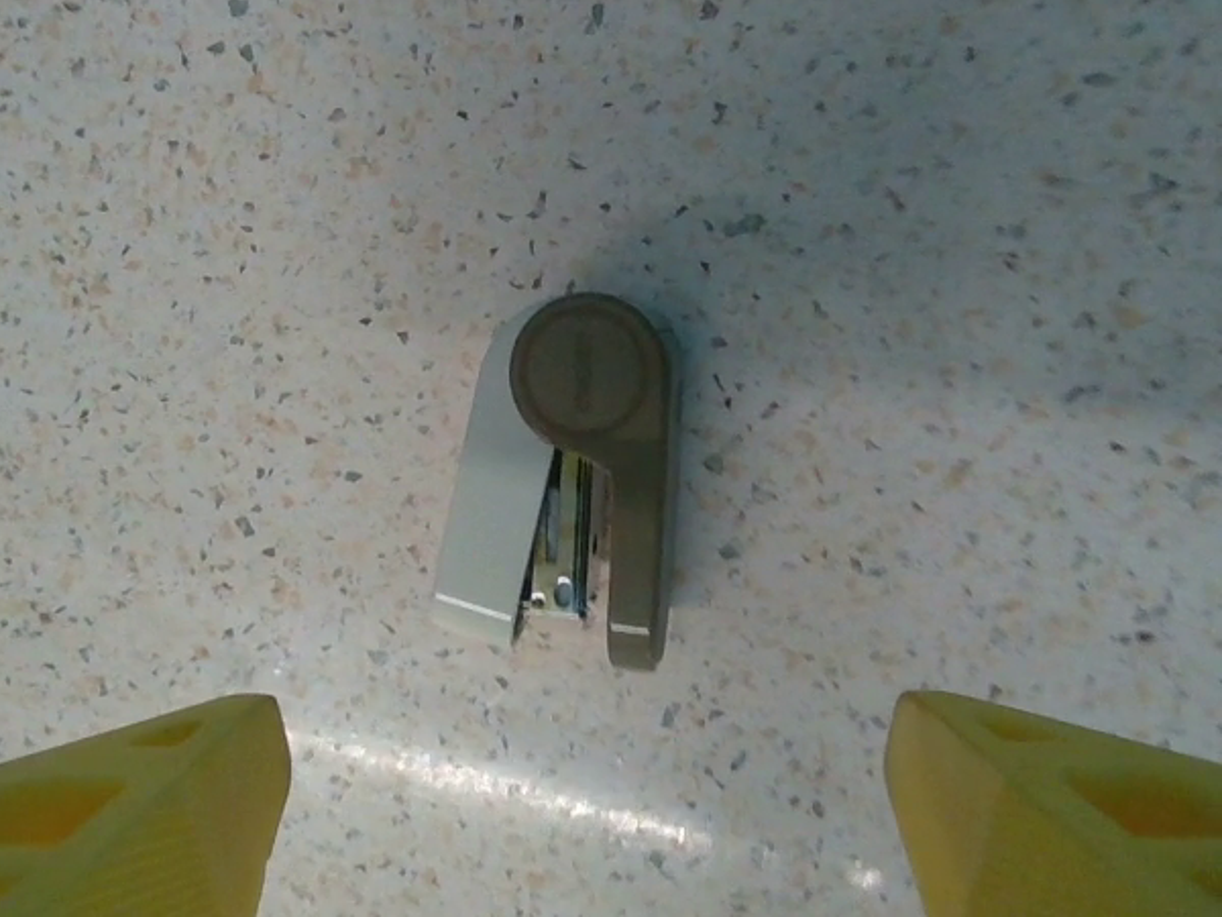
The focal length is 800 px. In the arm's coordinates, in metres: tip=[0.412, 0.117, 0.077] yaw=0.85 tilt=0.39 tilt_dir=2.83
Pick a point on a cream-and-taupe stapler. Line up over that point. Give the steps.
Cream-and-taupe stapler: pixel (559, 528)
Going straight down, the gripper lands at: (623, 620)
Offset right in the image ≈ -0.011 m
Offset up in the image ≈ 0.014 m
Image right, in the arm's axes = (cos(yaw), sin(yaw)) = (cos(0.85), sin(0.85)) = (0.660, 0.751)
Image up, in the arm's axes = (-sin(yaw), cos(yaw)) = (-0.751, 0.660)
Move = offset right × image right + offset up × image up = -0.011 × (0.660, 0.751) + 0.014 × (-0.751, 0.660) = (-0.018, 0.001) m
Goal = tip + move = (0.412, 0.117) + (-0.018, 0.001) = (0.394, 0.118) m
Distance to move = √((-0.018)² + 0.001²) = 0.018 m
Lined up before the move (within 0.02 m)? 0.018 < 0.02, so yes
